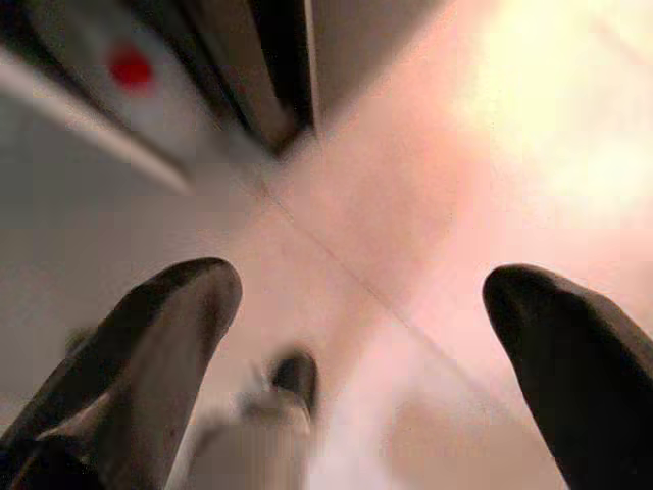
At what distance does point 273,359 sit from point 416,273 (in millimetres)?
248

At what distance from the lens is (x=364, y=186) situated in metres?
0.630

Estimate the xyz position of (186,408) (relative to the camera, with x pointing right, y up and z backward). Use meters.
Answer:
(-0.028, -0.033, -0.082)

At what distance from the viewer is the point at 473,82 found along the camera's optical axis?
25.64 inches

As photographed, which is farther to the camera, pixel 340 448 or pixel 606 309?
pixel 340 448

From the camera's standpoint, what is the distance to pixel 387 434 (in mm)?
596

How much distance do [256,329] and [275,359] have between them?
0.053 m

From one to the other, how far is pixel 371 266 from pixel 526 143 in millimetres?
313

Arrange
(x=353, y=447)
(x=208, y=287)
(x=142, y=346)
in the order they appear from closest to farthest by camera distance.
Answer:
1. (x=142, y=346)
2. (x=208, y=287)
3. (x=353, y=447)

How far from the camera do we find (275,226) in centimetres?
62.9

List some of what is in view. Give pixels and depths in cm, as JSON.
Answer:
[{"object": "small white jug", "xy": [131, 69], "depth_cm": 39.6}, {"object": "tall black fridge", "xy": [274, 83], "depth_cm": 40.4}]

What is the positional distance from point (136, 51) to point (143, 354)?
0.424m

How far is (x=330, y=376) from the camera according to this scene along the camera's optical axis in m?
0.605

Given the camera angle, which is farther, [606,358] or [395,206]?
[395,206]

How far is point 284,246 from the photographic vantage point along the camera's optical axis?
24.62 inches

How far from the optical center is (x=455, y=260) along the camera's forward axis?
24.24 inches

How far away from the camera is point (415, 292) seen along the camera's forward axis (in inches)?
24.09

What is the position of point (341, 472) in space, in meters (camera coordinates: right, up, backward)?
(0.021, -0.332, -0.595)
